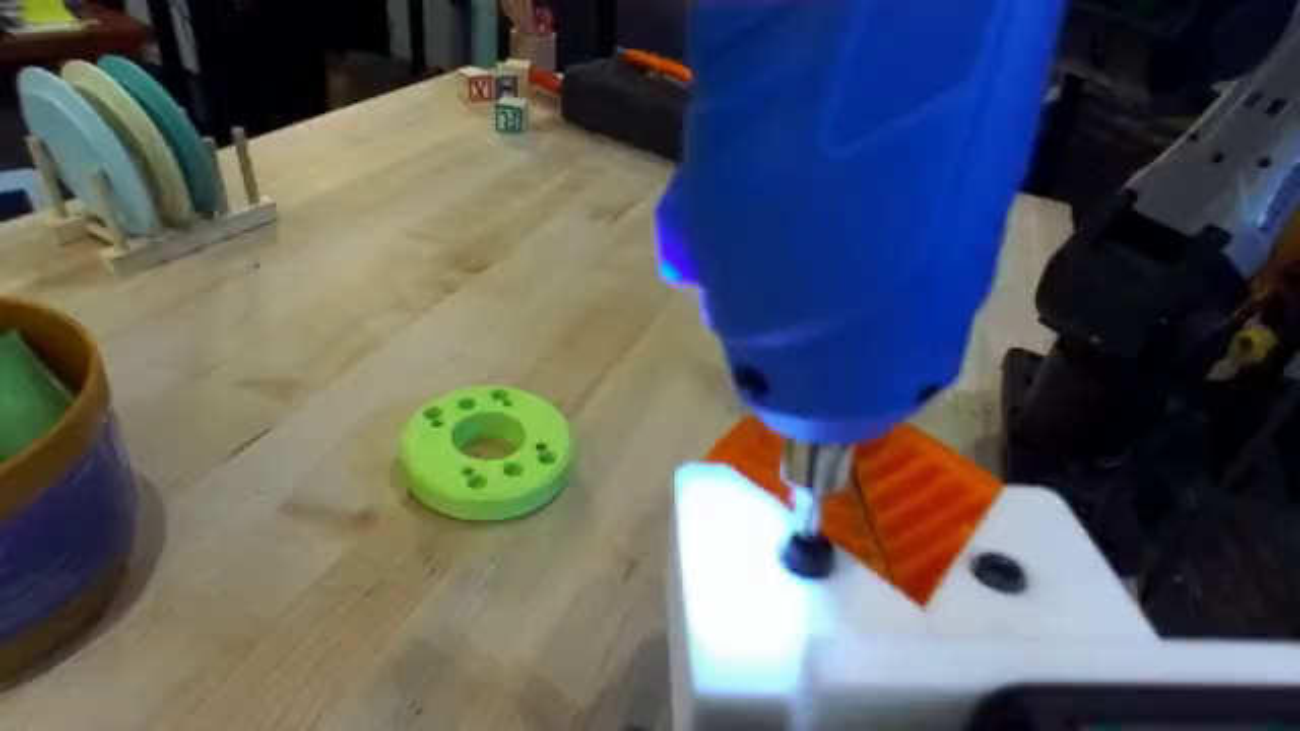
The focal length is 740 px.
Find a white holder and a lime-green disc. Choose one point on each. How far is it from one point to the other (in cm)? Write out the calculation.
White holder: at (133, 252), depth ≈ 50.0 cm
Lime-green disc: at (484, 437), depth ≈ 40.7 cm
Difference across the image ≈ 28.3 cm
Depth difference = 50.0 − 40.7 = 9.3 cm
Straight-line distance = √(difference across the image² + depth difference²) = √(28.3² + 9.3²) = 29.8 cm
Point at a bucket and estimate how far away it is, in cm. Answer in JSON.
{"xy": [66, 478], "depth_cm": 25.3}
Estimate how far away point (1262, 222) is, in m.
0.36
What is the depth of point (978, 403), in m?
0.51
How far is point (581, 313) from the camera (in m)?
0.53
